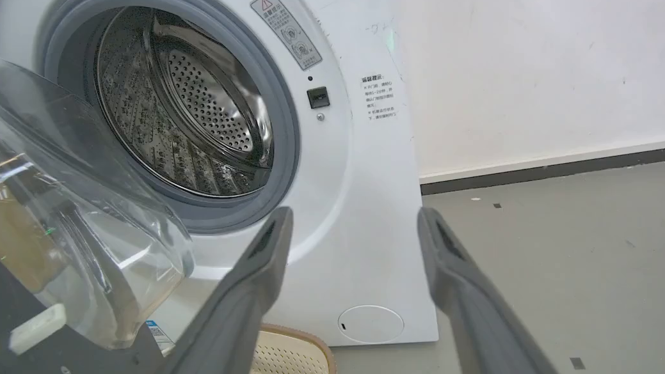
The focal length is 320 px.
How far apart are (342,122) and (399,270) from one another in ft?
0.747

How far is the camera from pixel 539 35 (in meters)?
0.688

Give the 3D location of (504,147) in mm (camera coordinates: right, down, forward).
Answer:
(465, -107, 829)

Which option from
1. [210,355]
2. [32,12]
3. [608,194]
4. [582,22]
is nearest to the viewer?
[210,355]

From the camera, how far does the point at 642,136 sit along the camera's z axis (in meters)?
0.762

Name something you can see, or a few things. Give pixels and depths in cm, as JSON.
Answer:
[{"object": "machine", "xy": [356, 195], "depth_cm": 39.0}, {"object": "cream basket", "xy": [299, 355], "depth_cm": 49.0}, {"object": "drum", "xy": [196, 112], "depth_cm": 75.4}]

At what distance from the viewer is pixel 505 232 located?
0.748 meters

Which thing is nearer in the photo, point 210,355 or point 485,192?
point 210,355

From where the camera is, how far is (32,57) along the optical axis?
1.253ft

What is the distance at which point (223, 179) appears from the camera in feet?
2.440

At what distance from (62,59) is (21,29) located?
0.178 ft

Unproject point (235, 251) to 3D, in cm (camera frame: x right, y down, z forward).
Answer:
(-15.1, 10.2, 49.4)

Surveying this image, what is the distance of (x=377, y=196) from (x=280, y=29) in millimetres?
210

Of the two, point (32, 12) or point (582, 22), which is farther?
point (582, 22)

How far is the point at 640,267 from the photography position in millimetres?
564

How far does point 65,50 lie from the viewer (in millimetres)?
370

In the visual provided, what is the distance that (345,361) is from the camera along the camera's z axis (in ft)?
1.868

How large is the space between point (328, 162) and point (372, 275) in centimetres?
18.5
